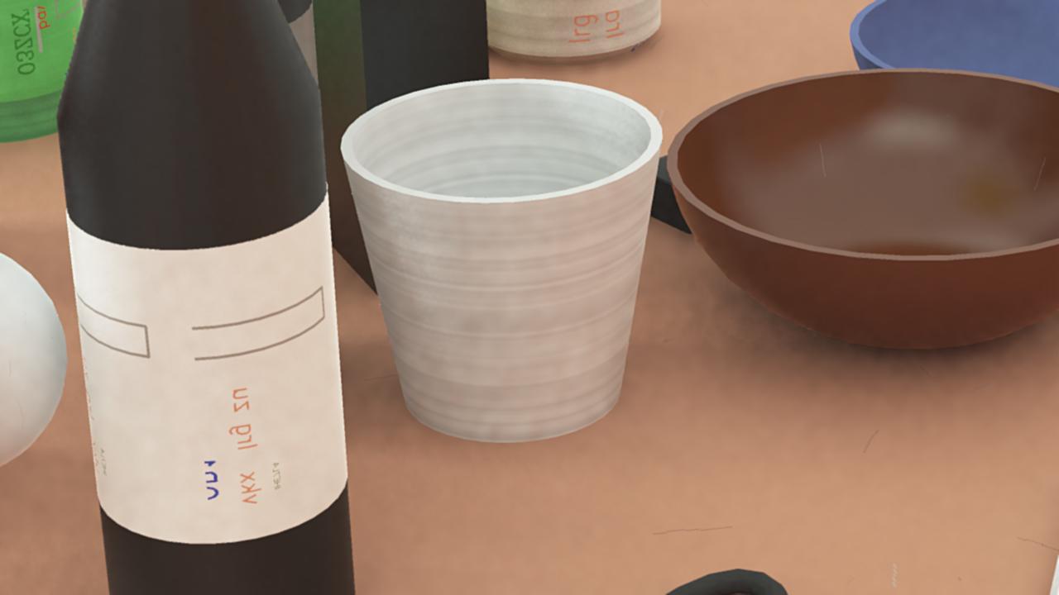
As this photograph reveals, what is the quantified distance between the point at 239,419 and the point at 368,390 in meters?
0.169

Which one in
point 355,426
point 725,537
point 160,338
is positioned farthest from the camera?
point 355,426

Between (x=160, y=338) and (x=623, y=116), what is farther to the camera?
(x=623, y=116)

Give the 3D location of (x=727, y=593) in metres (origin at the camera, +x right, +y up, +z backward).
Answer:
(0.049, -0.073, -0.748)

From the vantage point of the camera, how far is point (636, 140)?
835 mm

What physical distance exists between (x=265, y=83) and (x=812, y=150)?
306mm

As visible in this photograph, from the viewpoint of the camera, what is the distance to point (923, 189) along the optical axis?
93.5 cm

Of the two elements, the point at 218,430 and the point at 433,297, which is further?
the point at 433,297

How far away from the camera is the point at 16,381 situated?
0.697 m

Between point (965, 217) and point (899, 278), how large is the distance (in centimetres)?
11.7

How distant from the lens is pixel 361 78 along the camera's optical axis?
88.4 cm

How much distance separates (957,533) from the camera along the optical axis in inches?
30.45

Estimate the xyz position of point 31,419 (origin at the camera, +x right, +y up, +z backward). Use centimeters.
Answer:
(-11.6, -2.8, -70.5)

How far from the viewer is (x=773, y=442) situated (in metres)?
0.821

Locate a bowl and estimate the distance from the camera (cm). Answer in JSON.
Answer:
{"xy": [882, 197], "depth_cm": 93.5}

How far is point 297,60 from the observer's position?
679 mm

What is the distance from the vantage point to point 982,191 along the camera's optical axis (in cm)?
92.9

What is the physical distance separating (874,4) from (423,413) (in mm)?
271
